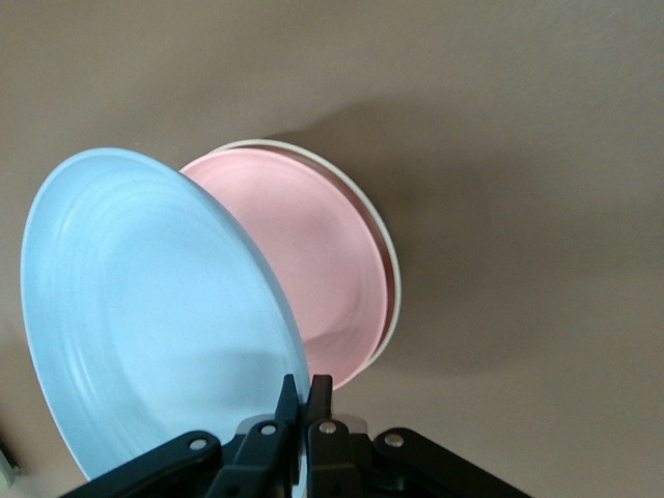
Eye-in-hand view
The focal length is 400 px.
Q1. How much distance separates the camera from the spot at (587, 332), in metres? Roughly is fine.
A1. 0.25 metres

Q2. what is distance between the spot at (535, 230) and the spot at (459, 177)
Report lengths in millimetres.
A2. 57 millimetres

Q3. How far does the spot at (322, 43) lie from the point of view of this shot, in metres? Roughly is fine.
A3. 0.26 metres

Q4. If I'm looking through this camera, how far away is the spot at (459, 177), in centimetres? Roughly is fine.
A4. 25 centimetres

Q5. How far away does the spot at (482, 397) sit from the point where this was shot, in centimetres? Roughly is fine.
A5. 30 centimetres

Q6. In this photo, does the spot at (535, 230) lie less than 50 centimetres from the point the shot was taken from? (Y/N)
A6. Y

